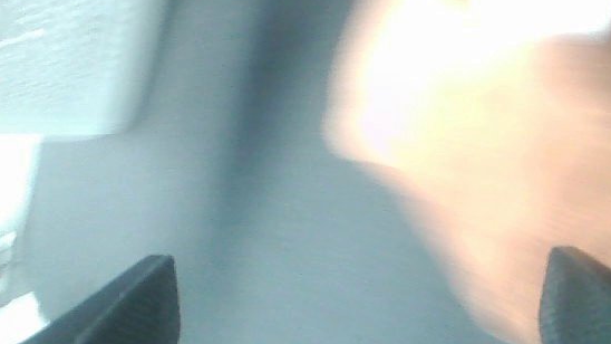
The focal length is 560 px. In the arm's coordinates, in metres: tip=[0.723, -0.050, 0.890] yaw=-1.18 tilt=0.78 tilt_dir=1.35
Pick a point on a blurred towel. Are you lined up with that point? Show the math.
Blurred towel: at (534, 155)
Spot straight below the gripper: (566, 237)
Error right in the image ≈ -0.013 m
Error up in the image ≈ 0.034 m
Image right, in the arm's axes = (cos(yaw), sin(yaw)) = (cos(-1.18), sin(-1.18)) = (0.381, -0.925)
Image up, in the arm's axes = (-sin(yaw), cos(yaw)) = (0.925, 0.381)
Move = error right × image right + error up × image up = -0.013 × (0.381, -0.925) + 0.034 × (0.925, 0.381) = (0.026, 0.025) m
Target = tip + move = (0.723, -0.050) + (0.026, 0.025) = (0.749, -0.025) m
Length of the move = √(0.026² + 0.025²) = 0.036 m
Lined up (within 0.02 m)? 0.036 ≥ 0.02, so no
